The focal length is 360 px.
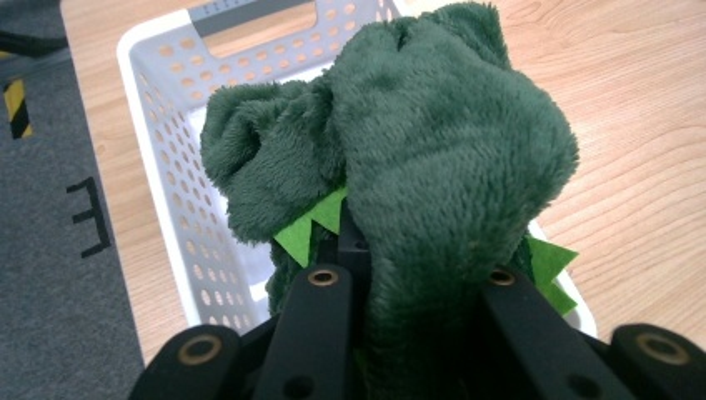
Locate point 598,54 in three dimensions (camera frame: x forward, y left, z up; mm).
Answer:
(300, -205, 122)

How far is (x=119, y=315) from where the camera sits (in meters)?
0.82

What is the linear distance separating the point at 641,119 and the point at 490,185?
1.001 feet

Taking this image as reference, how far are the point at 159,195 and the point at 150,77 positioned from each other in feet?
0.32

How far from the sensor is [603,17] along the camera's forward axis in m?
0.31

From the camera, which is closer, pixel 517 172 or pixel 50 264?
pixel 517 172

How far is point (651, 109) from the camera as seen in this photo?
0.932ft

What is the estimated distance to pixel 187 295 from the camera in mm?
169

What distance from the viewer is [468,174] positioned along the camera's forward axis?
62mm

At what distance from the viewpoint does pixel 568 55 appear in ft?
0.98

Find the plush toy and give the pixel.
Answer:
[433, 167]

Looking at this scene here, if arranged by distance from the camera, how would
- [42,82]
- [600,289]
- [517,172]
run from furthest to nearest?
[42,82] > [600,289] > [517,172]

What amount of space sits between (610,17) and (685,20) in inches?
2.45

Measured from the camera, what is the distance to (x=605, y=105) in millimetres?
285

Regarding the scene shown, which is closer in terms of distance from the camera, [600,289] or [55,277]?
[600,289]

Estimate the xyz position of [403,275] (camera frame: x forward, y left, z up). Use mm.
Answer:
(67, -9, -14)

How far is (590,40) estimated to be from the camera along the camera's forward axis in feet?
0.99

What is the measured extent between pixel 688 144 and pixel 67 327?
1.10m
